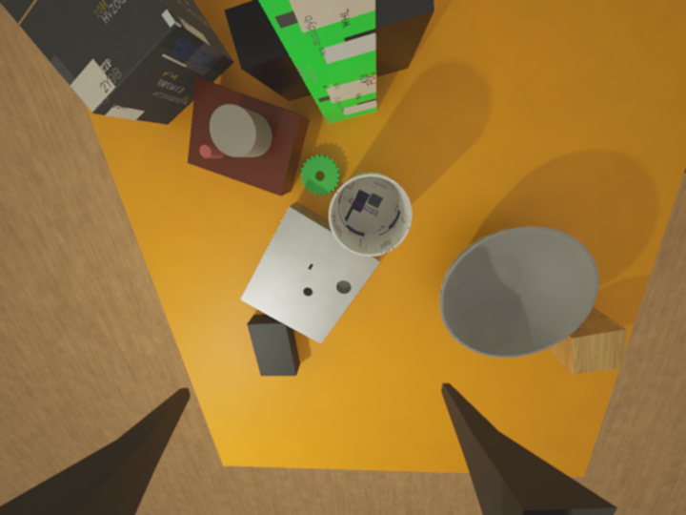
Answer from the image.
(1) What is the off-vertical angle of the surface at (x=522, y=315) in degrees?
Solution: 43
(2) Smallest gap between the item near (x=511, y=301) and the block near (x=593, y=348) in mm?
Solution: 9
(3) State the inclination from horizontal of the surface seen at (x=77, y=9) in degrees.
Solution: 0
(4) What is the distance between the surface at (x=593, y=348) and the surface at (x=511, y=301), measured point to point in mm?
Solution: 90
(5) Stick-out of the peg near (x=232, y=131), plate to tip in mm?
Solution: 40
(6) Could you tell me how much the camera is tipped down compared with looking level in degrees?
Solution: 69
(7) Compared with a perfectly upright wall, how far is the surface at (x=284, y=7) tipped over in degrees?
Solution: 12
